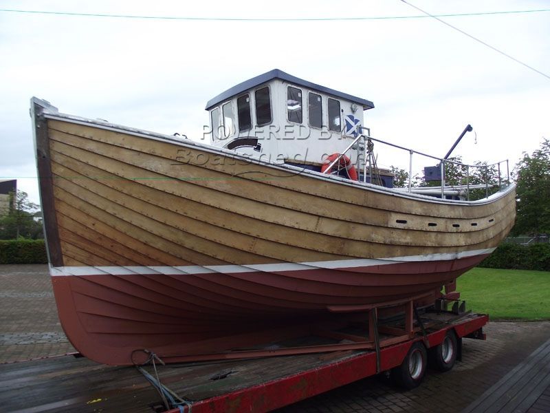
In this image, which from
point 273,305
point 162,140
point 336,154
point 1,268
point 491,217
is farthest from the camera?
point 1,268

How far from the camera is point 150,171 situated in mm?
3549

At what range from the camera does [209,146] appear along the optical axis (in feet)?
11.8

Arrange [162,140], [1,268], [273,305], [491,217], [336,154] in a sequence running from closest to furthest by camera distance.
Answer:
[162,140]
[273,305]
[336,154]
[491,217]
[1,268]

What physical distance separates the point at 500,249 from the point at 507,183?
551 inches

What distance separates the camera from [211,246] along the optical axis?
3.73 metres

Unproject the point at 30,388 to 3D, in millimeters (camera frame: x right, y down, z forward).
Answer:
(-2365, 1759, 3879)

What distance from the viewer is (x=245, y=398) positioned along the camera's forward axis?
3.46 meters

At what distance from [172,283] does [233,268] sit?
0.59 metres

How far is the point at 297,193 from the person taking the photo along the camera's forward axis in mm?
3910

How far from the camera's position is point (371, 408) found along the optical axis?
4.59m

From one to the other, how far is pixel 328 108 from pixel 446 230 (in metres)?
2.36

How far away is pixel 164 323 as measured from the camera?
13.6 ft

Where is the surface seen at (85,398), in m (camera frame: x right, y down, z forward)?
(-1.71, 1.72, 3.61)

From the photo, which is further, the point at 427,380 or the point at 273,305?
the point at 427,380

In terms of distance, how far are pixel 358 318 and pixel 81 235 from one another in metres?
3.99

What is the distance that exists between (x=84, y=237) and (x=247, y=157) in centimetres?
165

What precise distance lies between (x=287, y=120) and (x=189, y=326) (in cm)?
283

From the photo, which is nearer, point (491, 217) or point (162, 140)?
point (162, 140)

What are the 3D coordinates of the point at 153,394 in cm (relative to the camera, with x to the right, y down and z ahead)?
(-110, 169, 363)

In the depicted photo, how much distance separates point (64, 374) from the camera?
428 cm

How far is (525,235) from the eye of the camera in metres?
24.0

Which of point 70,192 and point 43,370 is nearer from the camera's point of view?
point 70,192
